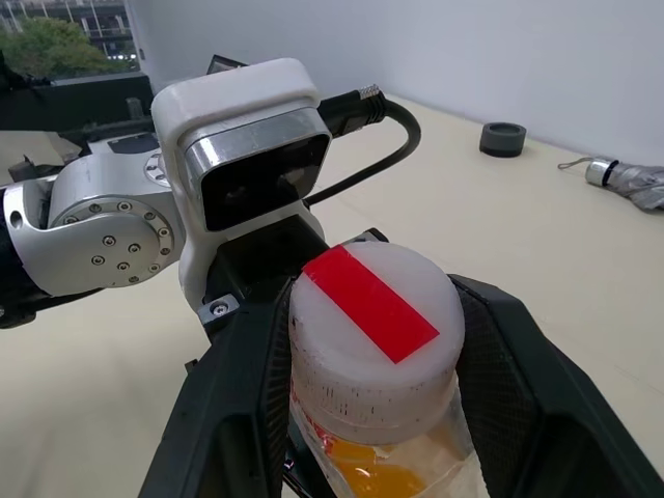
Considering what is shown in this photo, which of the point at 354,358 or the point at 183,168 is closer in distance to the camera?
the point at 354,358

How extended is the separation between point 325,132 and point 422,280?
2.13 inches

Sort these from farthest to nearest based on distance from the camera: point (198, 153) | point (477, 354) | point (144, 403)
point (144, 403) > point (198, 153) > point (477, 354)

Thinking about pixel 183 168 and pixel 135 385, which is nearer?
pixel 183 168

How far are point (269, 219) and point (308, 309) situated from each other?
81 mm

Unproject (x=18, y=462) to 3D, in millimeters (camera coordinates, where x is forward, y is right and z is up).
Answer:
(254, -194, -134)

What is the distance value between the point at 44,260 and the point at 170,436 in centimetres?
16.7

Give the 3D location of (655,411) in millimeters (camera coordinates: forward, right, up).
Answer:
(266, 216, -107)

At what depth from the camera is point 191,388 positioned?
6.6cm

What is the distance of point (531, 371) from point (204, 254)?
132mm

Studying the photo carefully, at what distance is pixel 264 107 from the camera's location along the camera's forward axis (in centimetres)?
11.6

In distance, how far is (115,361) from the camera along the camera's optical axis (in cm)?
31.6

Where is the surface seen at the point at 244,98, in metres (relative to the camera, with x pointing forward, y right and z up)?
(0.114, -0.023, 0.042)

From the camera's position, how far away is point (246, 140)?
112 mm

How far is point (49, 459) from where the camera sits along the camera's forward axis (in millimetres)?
255

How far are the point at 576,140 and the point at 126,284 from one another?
0.642m

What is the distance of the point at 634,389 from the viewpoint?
0.279 m

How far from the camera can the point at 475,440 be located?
0.080m

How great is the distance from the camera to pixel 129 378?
0.303m

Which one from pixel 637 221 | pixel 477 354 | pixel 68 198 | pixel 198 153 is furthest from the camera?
pixel 637 221

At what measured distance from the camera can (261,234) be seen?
6.54 inches

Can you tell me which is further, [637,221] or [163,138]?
[637,221]
